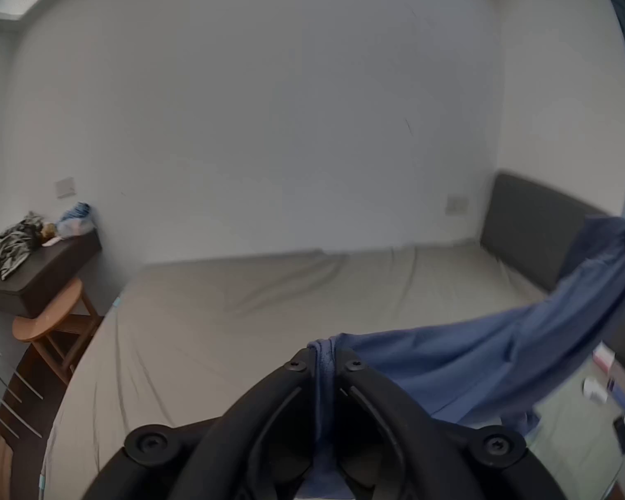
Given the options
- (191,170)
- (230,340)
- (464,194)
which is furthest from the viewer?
(464,194)

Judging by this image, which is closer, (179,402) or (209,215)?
(179,402)

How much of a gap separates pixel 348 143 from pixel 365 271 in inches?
22.38

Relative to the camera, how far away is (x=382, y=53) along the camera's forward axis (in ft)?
2.473

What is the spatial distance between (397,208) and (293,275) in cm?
60.8

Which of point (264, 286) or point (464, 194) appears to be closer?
point (264, 286)

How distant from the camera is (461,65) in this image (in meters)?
0.783

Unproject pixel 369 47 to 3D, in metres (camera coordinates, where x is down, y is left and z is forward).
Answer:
(-0.872, -0.237, 0.738)

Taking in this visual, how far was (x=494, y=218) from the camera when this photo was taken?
1.127 m

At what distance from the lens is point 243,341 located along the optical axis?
26.30 inches

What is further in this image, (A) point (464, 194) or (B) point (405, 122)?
(A) point (464, 194)

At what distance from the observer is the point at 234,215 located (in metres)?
1.011

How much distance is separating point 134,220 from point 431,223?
5.087 ft

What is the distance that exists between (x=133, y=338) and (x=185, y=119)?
0.860 m

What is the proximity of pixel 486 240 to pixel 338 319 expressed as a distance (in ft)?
3.729

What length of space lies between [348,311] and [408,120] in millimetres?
877

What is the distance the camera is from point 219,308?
2.601 feet

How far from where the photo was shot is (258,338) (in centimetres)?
68.3

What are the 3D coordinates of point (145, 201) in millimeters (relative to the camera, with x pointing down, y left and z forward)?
(-221, 779, 906)

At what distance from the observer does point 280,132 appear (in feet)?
2.876

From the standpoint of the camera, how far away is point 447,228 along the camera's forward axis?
1.217 meters

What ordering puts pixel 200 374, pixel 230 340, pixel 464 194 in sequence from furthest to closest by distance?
pixel 464 194 → pixel 230 340 → pixel 200 374

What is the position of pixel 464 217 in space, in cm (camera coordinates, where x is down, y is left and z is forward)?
(-19.1, -90.8, 120.2)
